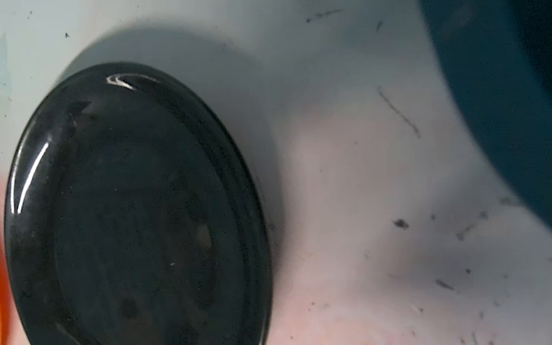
Distance (the surface at (x=468, y=45), the surface at (x=94, y=32)) (inches): 5.7
the surface at (x=120, y=167) camera range (inches): 6.4
the surface at (x=142, y=81) z-depth (inches): 5.9
the surface at (x=468, y=45) or the surface at (x=32, y=42) in front: surface at (x=468, y=45)
depth to the surface at (x=329, y=222) (inches): 5.5
